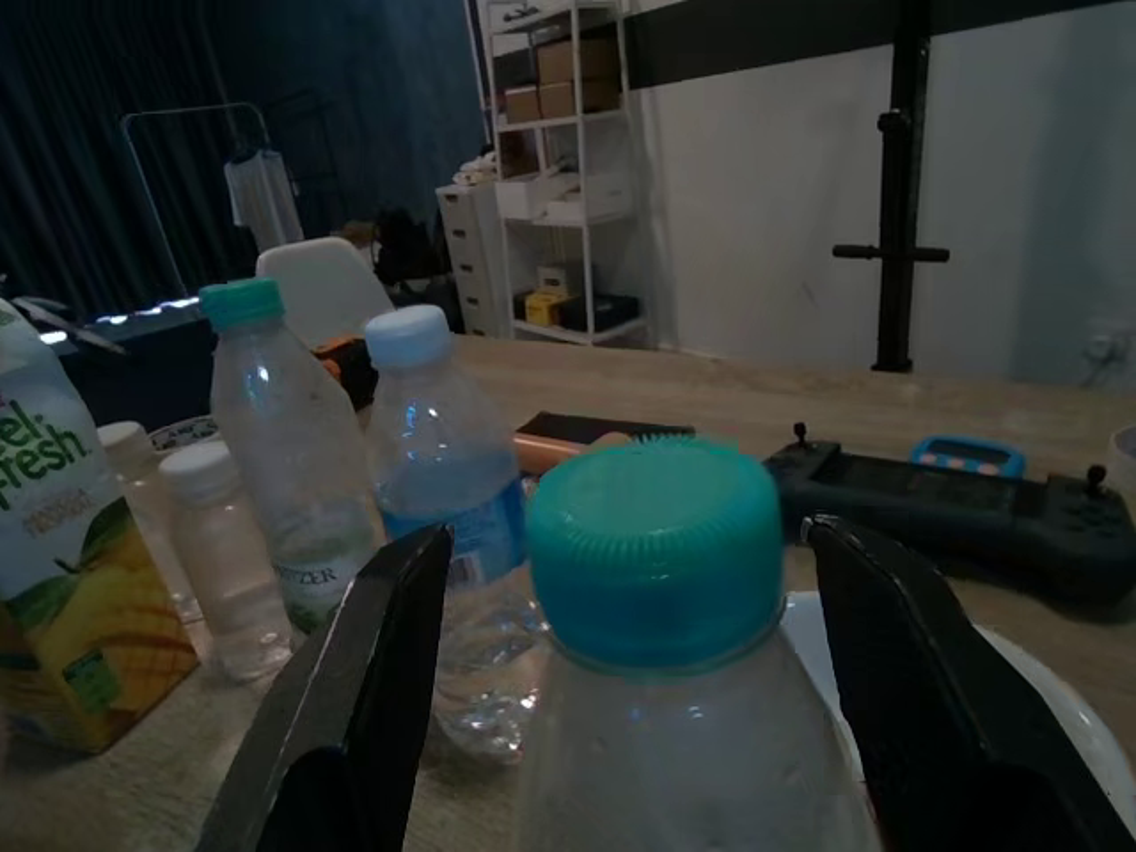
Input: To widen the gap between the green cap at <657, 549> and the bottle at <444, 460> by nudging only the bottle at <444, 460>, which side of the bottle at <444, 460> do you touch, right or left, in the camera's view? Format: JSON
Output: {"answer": "right"}
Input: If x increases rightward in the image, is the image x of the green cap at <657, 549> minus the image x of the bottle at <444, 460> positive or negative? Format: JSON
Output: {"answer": "positive"}
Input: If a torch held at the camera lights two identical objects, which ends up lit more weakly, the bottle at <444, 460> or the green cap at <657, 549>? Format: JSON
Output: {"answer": "the bottle"}
